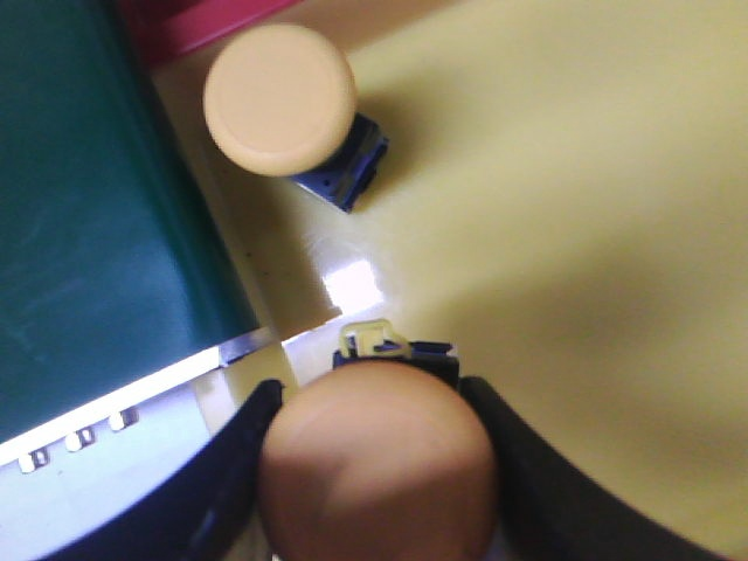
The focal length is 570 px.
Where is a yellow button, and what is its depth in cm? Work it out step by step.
Position in the image: (278, 102)
Opposite edges: (203, 100), (355, 100)
Apparent size = 355 - 203 = 152 px
Real size ≈ 3.9 cm
Distance = focal length * real size / apparent size = 570 * 3.9 / 152 = 14.6 cm
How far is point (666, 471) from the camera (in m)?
0.204
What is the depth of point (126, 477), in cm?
22.5
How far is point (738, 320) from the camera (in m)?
0.204
